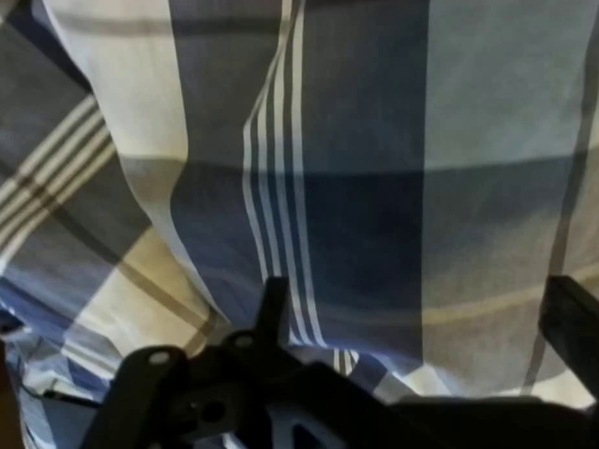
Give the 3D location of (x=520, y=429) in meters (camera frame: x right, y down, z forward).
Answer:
(0.041, 0.038, 0.085)

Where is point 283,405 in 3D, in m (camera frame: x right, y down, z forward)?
(-0.003, 0.035, 0.091)

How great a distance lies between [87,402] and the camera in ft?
2.988

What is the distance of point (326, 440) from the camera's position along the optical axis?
0.081 metres

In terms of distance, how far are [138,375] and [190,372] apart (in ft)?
0.043

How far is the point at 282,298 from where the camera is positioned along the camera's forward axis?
0.140m

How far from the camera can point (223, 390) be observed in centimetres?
11.3

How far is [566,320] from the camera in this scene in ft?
0.456

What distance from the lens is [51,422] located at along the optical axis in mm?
981

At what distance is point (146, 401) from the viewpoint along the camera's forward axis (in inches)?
3.71

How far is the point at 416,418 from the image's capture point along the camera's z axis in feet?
0.285

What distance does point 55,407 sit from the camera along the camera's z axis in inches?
37.14

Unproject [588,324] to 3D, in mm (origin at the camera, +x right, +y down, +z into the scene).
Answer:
(80, 28, 128)
